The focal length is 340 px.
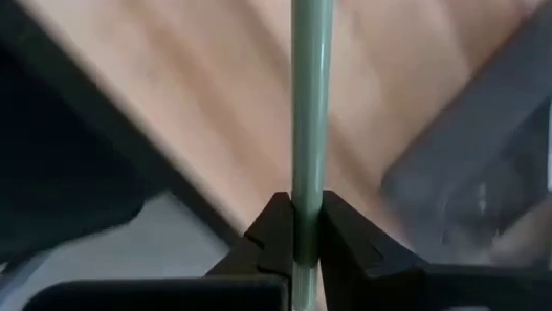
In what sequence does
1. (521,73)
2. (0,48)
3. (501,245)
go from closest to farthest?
(0,48)
(521,73)
(501,245)

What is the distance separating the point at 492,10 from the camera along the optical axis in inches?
7.87

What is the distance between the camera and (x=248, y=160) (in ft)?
0.719

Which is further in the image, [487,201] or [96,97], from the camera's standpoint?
[487,201]

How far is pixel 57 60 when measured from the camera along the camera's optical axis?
177mm

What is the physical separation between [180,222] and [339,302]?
17.3cm

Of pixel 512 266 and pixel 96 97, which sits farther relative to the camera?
pixel 512 266

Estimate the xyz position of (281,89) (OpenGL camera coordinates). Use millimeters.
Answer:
(3, 39, -202)

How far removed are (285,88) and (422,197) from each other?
133 millimetres

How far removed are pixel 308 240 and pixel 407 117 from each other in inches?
6.26

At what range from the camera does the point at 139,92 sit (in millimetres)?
191

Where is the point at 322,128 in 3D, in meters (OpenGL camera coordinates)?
(0.011, 0.007, -0.082)

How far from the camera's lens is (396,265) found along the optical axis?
63 mm

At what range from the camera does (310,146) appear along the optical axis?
0.082 metres

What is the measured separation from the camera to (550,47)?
0.695 feet

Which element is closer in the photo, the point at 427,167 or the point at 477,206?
the point at 427,167

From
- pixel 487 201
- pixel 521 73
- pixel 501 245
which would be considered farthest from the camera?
pixel 501 245

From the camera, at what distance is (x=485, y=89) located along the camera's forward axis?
219 mm

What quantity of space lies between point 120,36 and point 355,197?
0.180 meters

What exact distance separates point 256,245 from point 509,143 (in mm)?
241

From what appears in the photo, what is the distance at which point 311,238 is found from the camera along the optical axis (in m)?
0.092

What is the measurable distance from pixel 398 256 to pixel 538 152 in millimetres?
246

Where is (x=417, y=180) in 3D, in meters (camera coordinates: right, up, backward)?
(0.101, -0.018, -0.244)
